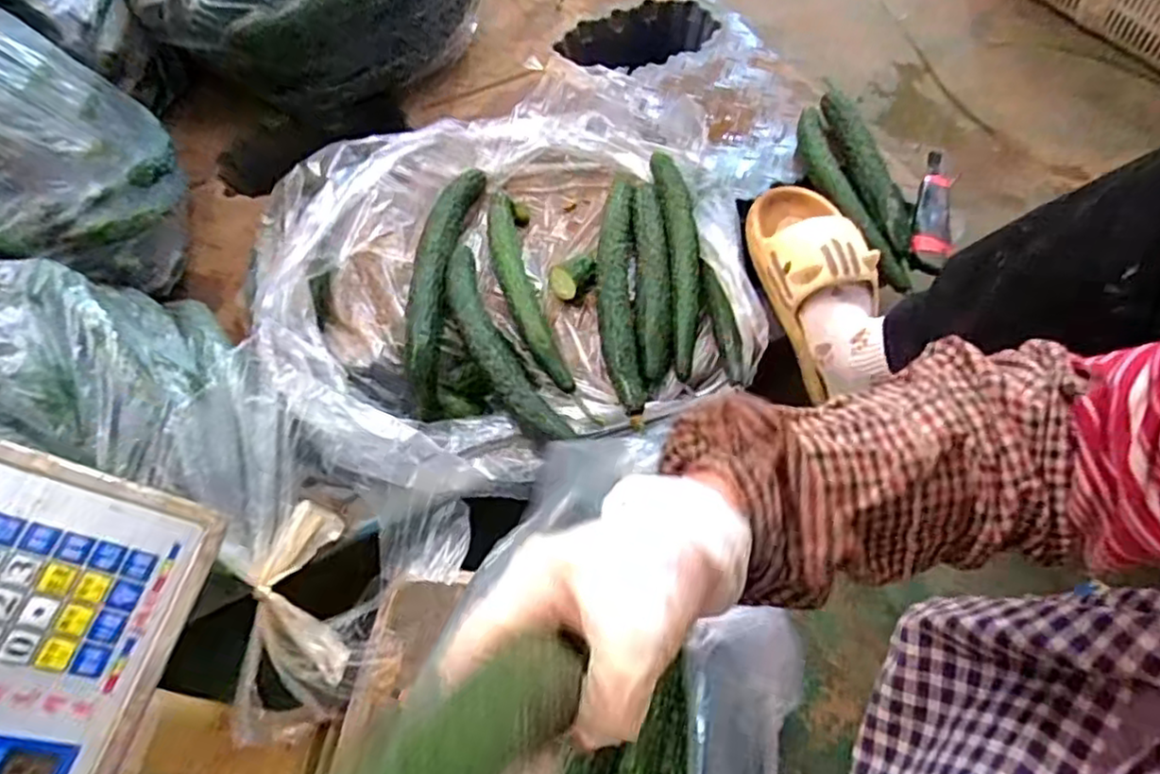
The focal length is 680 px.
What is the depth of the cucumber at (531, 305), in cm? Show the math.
Opposite edges: (496, 191), (559, 389)
True size ≈ 21.3 cm
Size in the image = √((559 − 496)² + (389 − 191)²) = 208 px
Depth = focal length × true size / size in the image = 680 × 21.3 / 208 = 69.6 cm
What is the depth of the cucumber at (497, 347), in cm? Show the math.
Opposite edges: (454, 250), (562, 440)
True size ≈ 21.1 cm
Size in the image = √((562 − 454)² + (440 − 250)²) = 219 px
Depth = focal length × true size / size in the image = 680 × 21.1 / 219 = 65.5 cm
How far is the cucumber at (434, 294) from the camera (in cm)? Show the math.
Opposite edges: (469, 169), (418, 416)
True size ≈ 26.2 cm
Size in the image = √((469 − 418)² + (416 − 169)²) = 252 px
Depth = focal length × true size / size in the image = 680 × 26.2 / 252 = 70.7 cm
